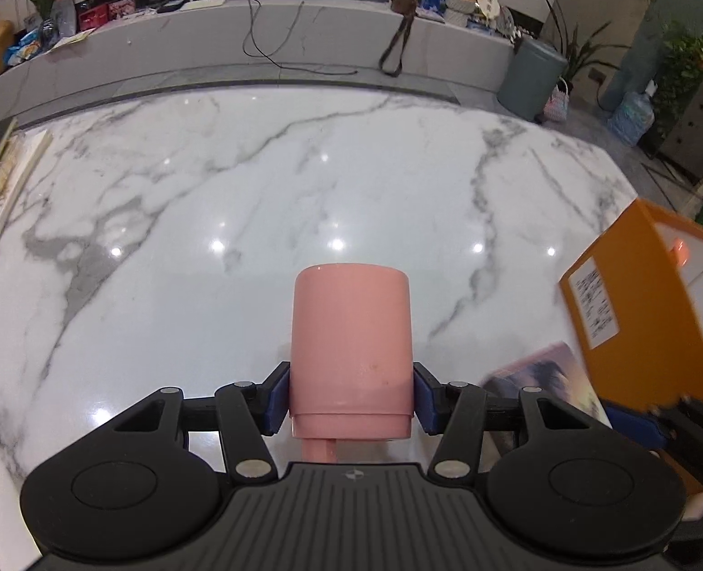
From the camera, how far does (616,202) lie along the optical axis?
0.39 metres

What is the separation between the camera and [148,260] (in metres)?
0.22

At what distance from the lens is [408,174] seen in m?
0.31

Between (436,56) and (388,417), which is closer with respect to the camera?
(388,417)

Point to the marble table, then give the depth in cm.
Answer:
[262,178], 28.1 cm

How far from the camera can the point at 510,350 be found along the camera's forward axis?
0.23m

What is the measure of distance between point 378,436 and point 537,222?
0.971 feet

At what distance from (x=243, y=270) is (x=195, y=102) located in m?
0.27

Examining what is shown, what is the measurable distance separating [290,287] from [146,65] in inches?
63.61

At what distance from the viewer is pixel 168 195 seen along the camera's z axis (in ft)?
0.84

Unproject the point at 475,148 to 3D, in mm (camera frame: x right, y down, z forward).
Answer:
(149, -166, 365)

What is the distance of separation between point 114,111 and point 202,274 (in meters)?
0.33

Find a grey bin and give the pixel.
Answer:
[529,82]

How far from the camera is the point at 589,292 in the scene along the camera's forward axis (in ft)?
0.75

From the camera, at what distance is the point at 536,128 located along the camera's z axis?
1.461 feet

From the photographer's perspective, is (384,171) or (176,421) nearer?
(176,421)

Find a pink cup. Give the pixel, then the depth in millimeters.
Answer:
(351,341), 120 millimeters

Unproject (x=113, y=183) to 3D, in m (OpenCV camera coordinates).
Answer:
(-0.231, -0.100, 0.258)

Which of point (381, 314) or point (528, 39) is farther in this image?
point (528, 39)

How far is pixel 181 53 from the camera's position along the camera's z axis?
111.0 cm
